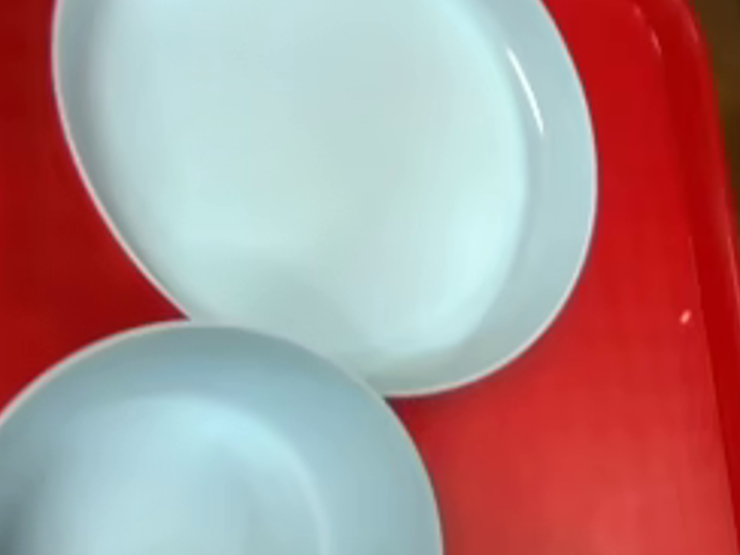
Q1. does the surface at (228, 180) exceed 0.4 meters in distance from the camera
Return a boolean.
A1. False

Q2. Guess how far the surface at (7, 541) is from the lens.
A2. About 26.0 centimeters.

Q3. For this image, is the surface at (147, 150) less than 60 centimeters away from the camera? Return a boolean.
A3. True

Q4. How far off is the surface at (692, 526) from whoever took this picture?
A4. About 36.9 centimeters.

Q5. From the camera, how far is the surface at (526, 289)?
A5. About 34.6 centimeters.

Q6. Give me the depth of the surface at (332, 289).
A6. About 32.3 centimeters.

